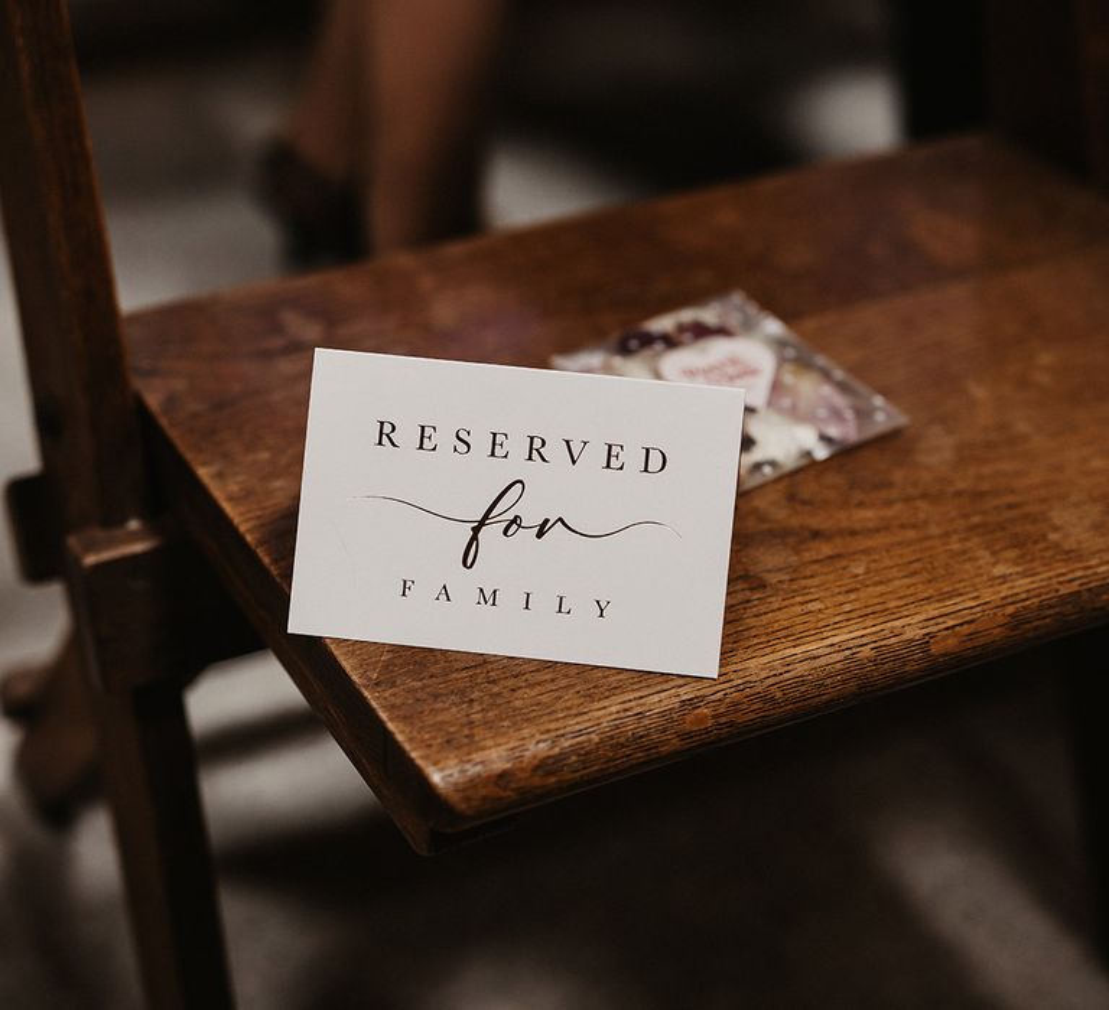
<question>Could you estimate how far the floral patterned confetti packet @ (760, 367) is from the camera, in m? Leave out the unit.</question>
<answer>0.830</answer>
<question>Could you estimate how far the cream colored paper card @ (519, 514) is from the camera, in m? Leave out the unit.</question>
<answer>0.712</answer>
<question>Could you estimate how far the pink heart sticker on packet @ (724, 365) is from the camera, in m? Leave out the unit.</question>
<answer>0.828</answer>
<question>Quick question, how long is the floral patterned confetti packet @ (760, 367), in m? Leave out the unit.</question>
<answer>0.127</answer>
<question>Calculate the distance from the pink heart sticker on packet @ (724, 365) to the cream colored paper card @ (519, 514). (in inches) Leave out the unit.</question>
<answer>5.8</answer>
